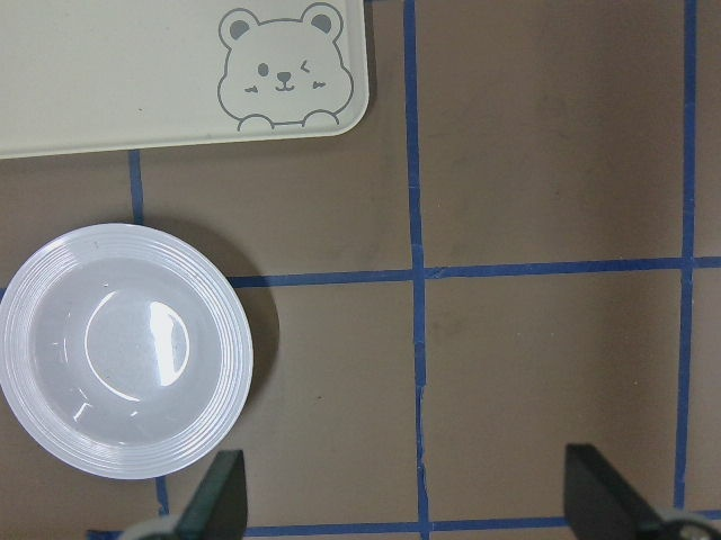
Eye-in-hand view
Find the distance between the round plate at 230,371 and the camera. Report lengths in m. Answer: 0.452 metres
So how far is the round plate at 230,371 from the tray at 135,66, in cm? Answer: 27.3 centimetres
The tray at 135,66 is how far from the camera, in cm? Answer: 44.4 centimetres
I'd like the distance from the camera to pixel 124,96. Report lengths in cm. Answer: 44.8 centimetres
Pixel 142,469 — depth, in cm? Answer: 46.3 centimetres
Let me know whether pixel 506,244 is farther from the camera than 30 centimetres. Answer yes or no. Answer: yes
